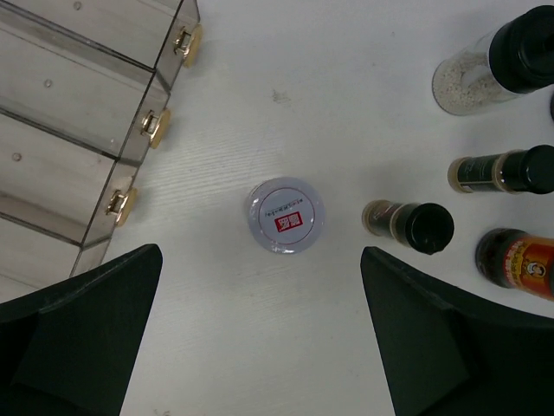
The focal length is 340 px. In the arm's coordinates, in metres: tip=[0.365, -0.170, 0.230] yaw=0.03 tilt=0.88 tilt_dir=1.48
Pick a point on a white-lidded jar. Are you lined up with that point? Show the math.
White-lidded jar: pixel (286, 215)
Going straight down, the gripper lands at: (240, 227)
Offset right in the picture ≈ 0.031 m
Offset up in the picture ≈ 0.015 m
Picture right, in the arm's axes = (cos(yaw), sin(yaw)) = (cos(0.03), sin(0.03)) = (1.000, 0.030)
Picture up, in the arm's axes = (-sin(yaw), cos(yaw)) = (-0.030, 1.000)
Move = offset right · picture right + offset up · picture up = 0.031 · (1.000, 0.030) + 0.015 · (-0.030, 1.000) = (0.031, 0.016) m
Target = tip + move = (0.365, -0.170) + (0.031, 0.016) = (0.396, -0.154) m
Length of the move = √(0.031² + 0.016²) = 0.035 m
Lined up (within 0.02 m)? 0.035 ≥ 0.02, so no
